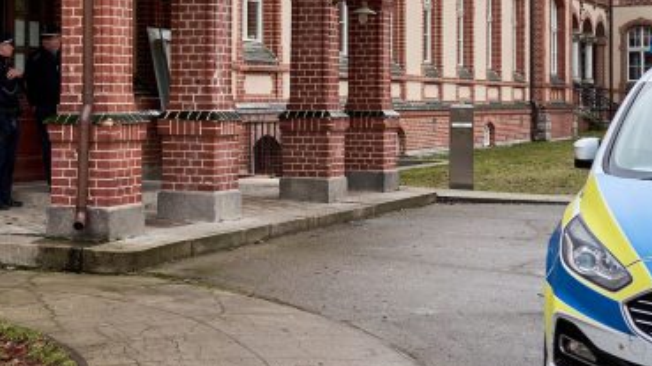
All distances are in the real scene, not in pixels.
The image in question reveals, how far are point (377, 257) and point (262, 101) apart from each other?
8.77 meters

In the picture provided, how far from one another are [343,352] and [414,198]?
28.5ft

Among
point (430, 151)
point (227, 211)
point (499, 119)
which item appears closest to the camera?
point (227, 211)

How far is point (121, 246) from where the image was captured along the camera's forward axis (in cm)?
986

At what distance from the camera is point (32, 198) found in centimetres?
1331

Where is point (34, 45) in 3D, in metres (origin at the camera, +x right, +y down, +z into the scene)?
(-3.62, -1.72, 14.93)

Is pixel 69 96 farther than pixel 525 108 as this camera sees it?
No

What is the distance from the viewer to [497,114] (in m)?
31.6

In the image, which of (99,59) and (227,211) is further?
(227,211)

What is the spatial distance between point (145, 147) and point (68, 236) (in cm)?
633

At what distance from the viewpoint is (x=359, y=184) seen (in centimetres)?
1563

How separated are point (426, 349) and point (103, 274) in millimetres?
3349

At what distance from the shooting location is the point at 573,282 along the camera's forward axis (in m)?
5.16

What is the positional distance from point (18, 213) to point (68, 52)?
2.67 m

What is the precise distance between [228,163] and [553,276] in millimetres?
6742

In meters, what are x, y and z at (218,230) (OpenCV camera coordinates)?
(-0.99, 0.43, 11.04)

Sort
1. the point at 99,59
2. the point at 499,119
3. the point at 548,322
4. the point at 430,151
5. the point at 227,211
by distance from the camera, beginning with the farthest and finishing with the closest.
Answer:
1. the point at 499,119
2. the point at 430,151
3. the point at 227,211
4. the point at 99,59
5. the point at 548,322

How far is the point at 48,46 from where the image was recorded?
13096mm

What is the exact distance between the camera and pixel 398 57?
25.4 meters

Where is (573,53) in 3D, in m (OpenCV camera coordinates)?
(8.40, -4.37, 39.92)

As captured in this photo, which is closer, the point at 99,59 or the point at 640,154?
the point at 640,154

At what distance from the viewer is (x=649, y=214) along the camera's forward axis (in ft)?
17.2

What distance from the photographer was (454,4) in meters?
28.5
